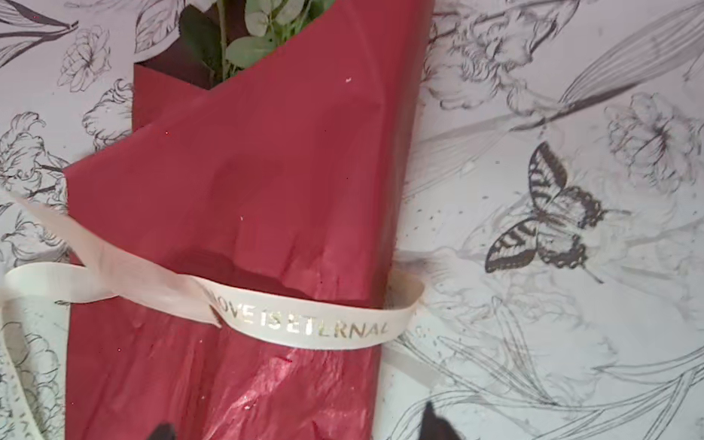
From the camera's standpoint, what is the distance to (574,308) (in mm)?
332

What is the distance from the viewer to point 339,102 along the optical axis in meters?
0.313

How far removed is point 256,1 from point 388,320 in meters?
0.253

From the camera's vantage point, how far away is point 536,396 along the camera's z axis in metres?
0.323

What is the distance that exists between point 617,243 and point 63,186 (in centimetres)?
41.6

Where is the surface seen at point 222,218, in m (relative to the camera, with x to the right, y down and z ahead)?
(-0.088, -0.002, 0.335)

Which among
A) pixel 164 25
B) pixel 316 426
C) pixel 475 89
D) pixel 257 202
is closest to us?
pixel 316 426

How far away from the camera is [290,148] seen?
0.325 m

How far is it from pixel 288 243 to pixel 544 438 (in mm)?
179

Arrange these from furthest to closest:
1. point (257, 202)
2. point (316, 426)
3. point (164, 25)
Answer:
point (164, 25) → point (257, 202) → point (316, 426)

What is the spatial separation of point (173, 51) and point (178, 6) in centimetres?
4.6

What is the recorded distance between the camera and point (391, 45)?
307mm

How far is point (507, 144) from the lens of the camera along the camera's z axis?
14.25 inches

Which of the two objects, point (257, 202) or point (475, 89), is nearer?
point (257, 202)

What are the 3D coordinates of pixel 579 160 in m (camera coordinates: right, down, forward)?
(0.148, -0.039, 0.353)

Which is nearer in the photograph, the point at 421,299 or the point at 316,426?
the point at 316,426

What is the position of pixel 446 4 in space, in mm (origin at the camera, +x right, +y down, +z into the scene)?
(72, -160, 395)

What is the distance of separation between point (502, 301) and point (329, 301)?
0.376 feet

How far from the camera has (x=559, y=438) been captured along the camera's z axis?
1.040ft

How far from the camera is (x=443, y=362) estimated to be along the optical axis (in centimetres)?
33.5

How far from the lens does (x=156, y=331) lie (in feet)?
1.123

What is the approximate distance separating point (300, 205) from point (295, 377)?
9.2 cm

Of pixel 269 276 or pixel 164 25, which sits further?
pixel 164 25
